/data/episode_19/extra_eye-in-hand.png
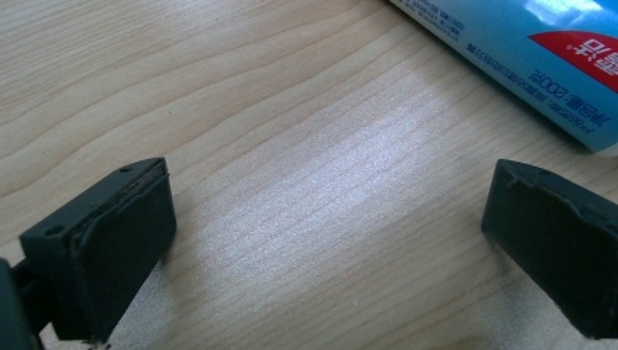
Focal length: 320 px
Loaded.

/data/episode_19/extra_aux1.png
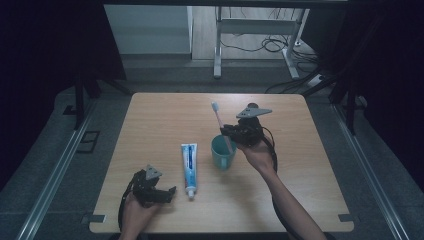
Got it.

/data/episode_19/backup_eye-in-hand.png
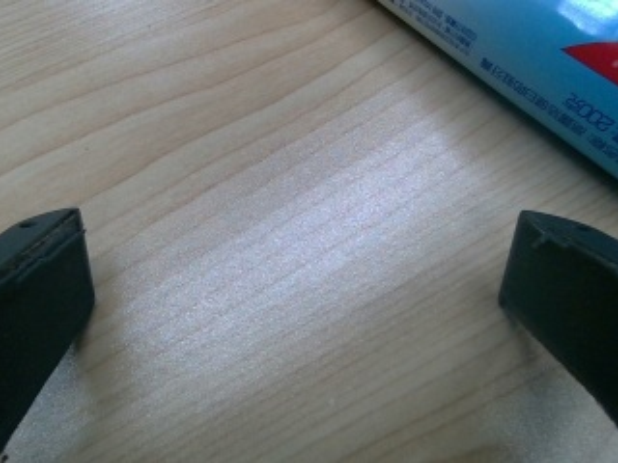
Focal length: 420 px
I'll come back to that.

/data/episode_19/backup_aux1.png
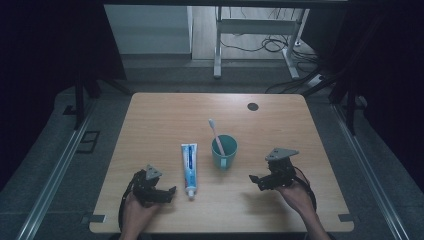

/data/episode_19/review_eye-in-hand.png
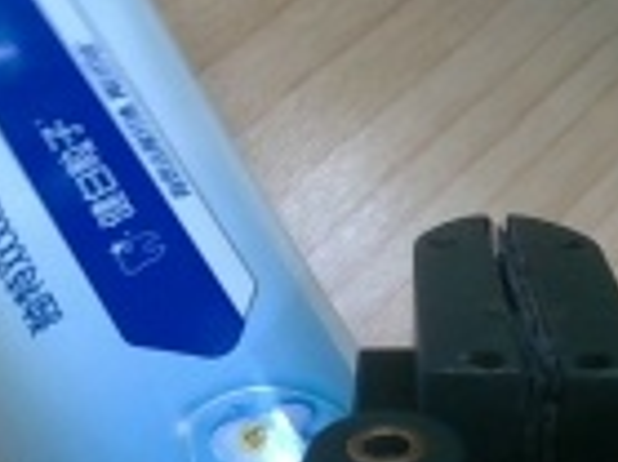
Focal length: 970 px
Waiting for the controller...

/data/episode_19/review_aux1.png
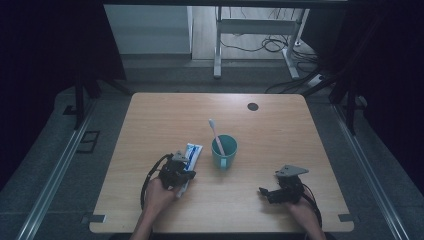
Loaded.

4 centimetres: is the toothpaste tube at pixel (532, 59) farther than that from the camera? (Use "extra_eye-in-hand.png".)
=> Yes
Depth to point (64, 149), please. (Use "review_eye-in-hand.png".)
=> Looks like 11.0 centimetres.
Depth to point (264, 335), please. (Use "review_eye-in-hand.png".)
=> About 10.2 centimetres from the camera.
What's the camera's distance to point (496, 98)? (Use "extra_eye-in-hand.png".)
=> Close to 11.9 centimetres.
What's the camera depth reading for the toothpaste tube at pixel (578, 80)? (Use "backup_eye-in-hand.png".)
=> I'd estimate 10.4 centimetres.
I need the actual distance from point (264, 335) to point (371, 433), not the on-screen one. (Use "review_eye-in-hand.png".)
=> About 2.7 centimetres apart.
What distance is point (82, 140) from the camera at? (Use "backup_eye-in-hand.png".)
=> It's roughly 10.9 centimetres from the lens.
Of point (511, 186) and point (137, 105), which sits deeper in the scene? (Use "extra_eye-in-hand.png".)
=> Point (137, 105), it's more distant.
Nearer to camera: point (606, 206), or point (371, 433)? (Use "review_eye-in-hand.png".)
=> Point (371, 433) is nearer.
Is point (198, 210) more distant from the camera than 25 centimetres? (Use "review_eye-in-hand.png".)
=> No
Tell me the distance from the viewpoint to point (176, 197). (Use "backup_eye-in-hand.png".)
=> It's about 10.6 centimetres away.
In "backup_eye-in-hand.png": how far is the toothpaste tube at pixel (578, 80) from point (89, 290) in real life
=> Best guess: 12.3 centimetres.
